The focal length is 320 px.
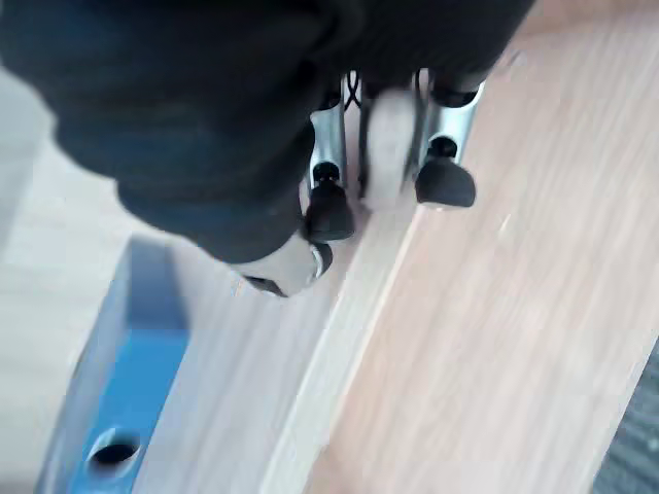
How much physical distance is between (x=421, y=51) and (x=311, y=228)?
2.21 inches

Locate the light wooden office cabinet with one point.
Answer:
(495,308)

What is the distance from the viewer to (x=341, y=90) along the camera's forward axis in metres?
0.110

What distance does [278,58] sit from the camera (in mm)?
54

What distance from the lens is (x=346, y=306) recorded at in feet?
0.465

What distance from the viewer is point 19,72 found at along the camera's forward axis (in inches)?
1.95

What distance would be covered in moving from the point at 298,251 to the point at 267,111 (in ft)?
0.161

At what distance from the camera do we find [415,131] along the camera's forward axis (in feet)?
0.357

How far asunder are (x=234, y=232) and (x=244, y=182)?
0.049ft

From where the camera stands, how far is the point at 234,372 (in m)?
0.211

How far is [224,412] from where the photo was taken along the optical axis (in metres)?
0.210

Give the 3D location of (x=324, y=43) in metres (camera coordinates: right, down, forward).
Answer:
(0.002, -0.042, 0.063)

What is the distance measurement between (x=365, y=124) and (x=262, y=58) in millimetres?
59

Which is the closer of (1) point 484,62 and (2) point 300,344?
(1) point 484,62

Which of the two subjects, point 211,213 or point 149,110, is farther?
point 211,213

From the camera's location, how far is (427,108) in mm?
109

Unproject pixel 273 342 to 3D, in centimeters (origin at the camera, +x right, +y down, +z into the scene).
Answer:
(-2.2, 4.4, 17.8)

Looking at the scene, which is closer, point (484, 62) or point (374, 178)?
point (484, 62)
